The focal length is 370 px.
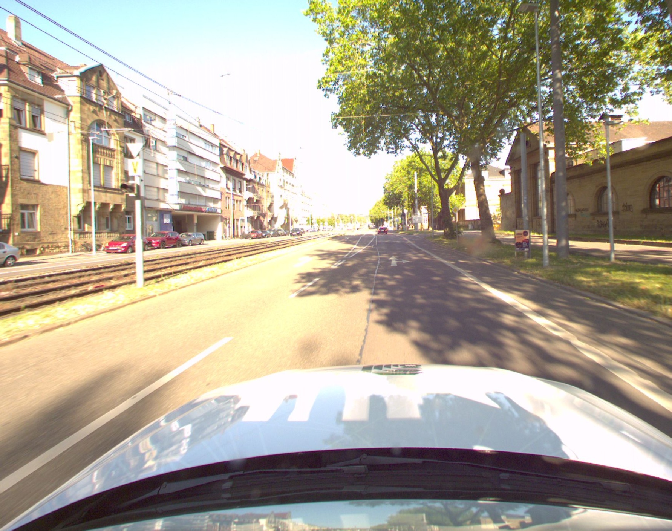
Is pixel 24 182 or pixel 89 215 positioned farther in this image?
pixel 89 215

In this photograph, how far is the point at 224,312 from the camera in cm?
712

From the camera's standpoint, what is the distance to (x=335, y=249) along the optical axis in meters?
25.5

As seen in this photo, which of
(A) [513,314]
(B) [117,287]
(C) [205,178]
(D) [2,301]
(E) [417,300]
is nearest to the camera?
(A) [513,314]

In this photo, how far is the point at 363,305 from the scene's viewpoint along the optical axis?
7323 millimetres

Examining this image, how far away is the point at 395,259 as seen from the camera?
1742 centimetres

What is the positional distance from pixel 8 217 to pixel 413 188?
179 feet

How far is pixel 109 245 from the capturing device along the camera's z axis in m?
31.3

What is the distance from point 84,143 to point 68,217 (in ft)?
20.0

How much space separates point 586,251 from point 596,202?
1242 centimetres

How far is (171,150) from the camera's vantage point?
154 feet

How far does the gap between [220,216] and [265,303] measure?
56.6 meters

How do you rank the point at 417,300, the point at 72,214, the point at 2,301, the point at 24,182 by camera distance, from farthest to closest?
the point at 72,214 > the point at 24,182 > the point at 2,301 > the point at 417,300

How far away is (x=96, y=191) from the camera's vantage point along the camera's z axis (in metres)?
33.7

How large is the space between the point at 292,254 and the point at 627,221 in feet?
69.2

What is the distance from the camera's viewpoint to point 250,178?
72350 millimetres

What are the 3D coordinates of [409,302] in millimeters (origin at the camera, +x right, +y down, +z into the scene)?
(1546, 733, 7402)

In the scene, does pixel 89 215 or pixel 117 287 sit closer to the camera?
pixel 117 287

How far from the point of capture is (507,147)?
1248 inches

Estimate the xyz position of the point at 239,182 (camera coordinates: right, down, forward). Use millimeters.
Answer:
(-17244, -15448, 69796)

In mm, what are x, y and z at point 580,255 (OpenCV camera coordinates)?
(9791, -341, 13368)

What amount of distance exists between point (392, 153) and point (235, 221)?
150 ft

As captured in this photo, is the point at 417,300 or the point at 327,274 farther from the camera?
the point at 327,274
